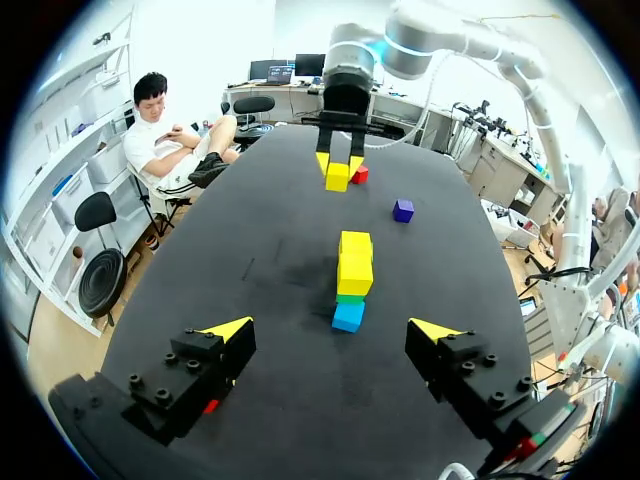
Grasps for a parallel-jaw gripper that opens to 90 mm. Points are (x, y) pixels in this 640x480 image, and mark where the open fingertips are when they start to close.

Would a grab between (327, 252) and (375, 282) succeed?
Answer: Yes

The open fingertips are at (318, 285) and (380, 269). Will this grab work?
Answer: Yes

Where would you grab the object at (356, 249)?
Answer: [[327, 269], [374, 274]]

